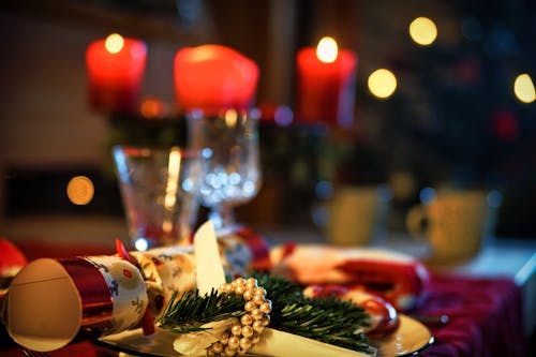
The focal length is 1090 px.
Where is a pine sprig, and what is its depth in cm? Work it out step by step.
Location: (281, 316)
Edges: (167, 306), (367, 321)
Span in the image = √((367 - 167)² + (321 - 306)²) = 201 px
Actual span ≈ 16.4 cm
Distance = focal length · actual span / span in the image = 1090 · 16.4 / 201 = 88.9 cm
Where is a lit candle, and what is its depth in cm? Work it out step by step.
Location: (326, 84)
Edges: (325, 38), (327, 122)
Span in the image = √((327 - 325)² + (122 - 38)²) = 84 px
Actual span ≈ 11.1 cm
Distance = focal length · actual span / span in the image = 1090 · 11.1 / 84 = 144.0 cm
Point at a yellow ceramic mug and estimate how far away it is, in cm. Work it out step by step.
Location: (455, 223)
Edges: (413, 235), (497, 206)
Span in the image = √((497 - 413)² + (235 - 206)²) = 89 px
Actual span ≈ 12.4 cm
Distance = focal length · actual span / span in the image = 1090 · 12.4 / 89 = 151.9 cm
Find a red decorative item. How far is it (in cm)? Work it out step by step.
Location: (356, 271)
Edges: (271, 256), (428, 283)
Span in the image = √((428 - 271)² + (283 - 256)²) = 159 px
Actual span ≈ 16.3 cm
Distance = focal length · actual span / span in the image = 1090 · 16.3 / 159 = 111.7 cm
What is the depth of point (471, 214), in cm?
148.9
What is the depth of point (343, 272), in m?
1.117
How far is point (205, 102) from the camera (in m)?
1.337
